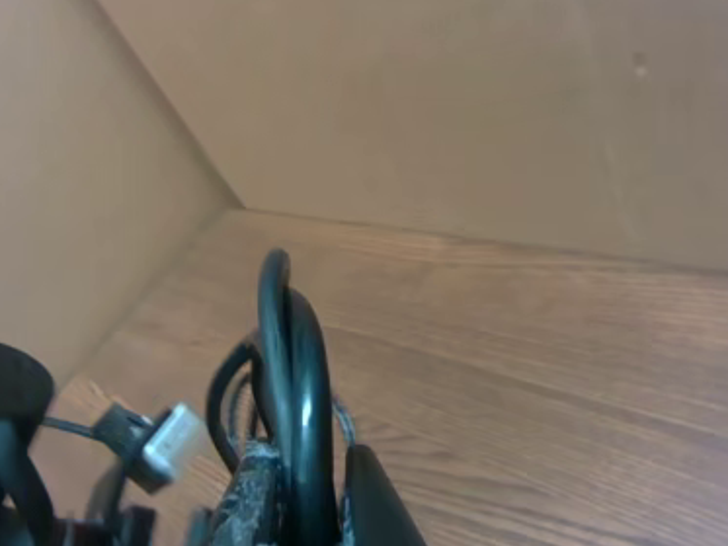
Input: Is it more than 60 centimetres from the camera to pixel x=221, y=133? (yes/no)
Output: yes
